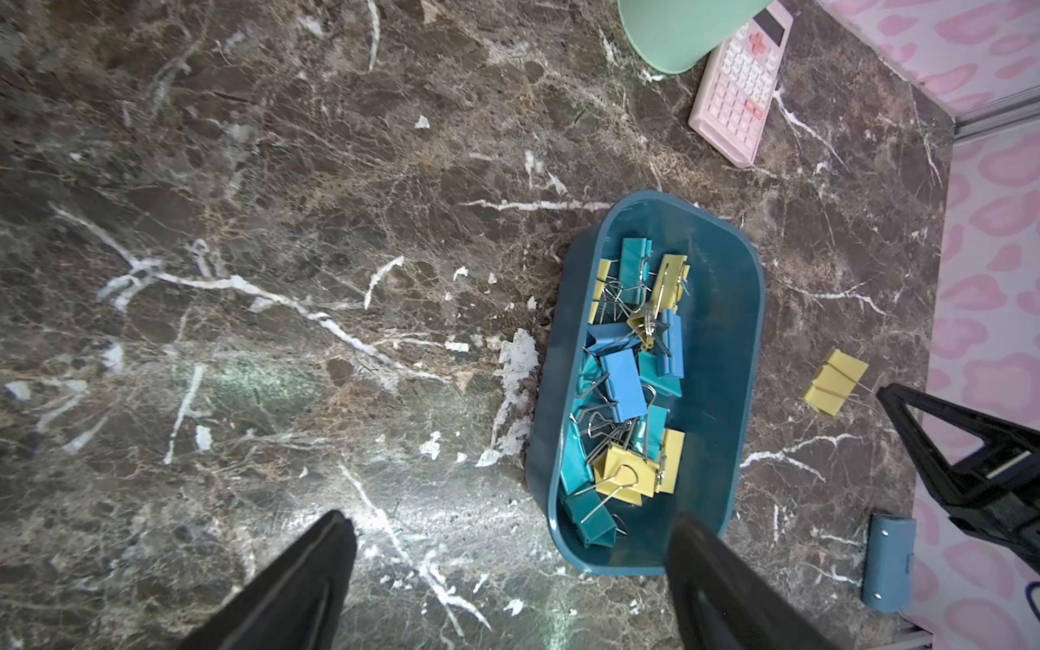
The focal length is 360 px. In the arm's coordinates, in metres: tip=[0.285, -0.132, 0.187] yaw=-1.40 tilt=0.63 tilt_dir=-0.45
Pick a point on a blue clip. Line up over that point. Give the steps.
Blue clip: pixel (619, 364)
Spot straight below the gripper: (411, 409)
Error right in the image ≈ 0.158 m
Error up in the image ≈ 0.027 m
Image right, in the arm's axes = (cos(yaw), sin(yaw)) = (cos(-1.40), sin(-1.40)) = (0.170, -0.985)
Image up, in the arm's axes = (-sin(yaw), cos(yaw)) = (0.985, 0.170)
Move = error right · image right + error up · image up = 0.158 · (0.170, -0.985) + 0.027 · (0.985, 0.170) = (0.053, -0.151) m
New position = tip + move = (0.285, -0.132) + (0.053, -0.151) = (0.338, -0.283) m
Distance to move = √(0.053² + (-0.151)²) = 0.160 m
Lined up to begin with (within 0.02 m)? 0.160 ≥ 0.02, so no
